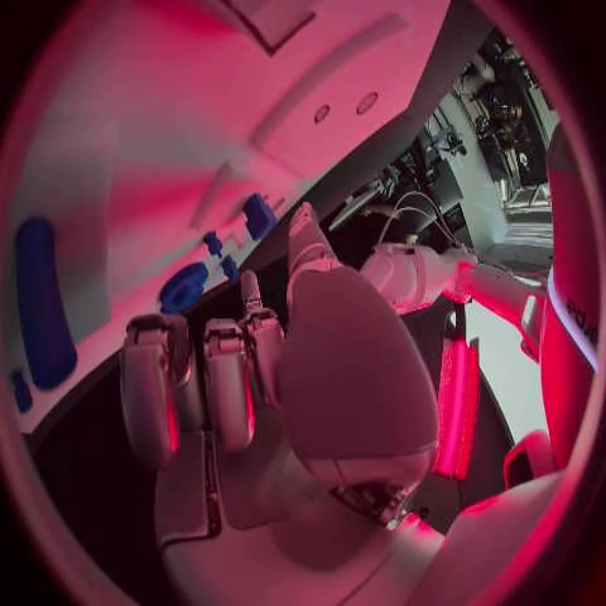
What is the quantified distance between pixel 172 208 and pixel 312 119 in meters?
0.099

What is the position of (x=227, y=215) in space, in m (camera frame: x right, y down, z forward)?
(-0.057, -0.057, 0.124)

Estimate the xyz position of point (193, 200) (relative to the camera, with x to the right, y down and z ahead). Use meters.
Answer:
(-0.066, -0.052, 0.088)

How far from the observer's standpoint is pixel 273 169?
0.118 meters

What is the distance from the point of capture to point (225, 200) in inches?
4.19

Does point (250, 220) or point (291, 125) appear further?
point (250, 220)

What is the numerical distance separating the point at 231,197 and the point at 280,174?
0.049 m

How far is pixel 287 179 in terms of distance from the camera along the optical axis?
0.148m

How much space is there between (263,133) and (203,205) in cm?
5.4

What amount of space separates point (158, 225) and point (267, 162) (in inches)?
3.16

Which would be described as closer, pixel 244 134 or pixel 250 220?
pixel 244 134

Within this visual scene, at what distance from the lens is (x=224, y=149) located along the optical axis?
0.238ft

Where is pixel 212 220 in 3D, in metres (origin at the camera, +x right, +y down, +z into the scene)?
(-0.064, -0.050, 0.113)

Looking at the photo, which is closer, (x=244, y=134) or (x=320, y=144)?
(x=244, y=134)

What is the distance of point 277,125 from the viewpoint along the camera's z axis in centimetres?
7.7

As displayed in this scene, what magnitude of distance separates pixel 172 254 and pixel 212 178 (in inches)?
2.57

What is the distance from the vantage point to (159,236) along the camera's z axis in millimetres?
86

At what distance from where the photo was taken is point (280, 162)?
0.376 ft

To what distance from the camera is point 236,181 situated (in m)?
0.099

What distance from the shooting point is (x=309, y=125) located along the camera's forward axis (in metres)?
0.092

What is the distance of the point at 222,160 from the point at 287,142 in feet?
0.146
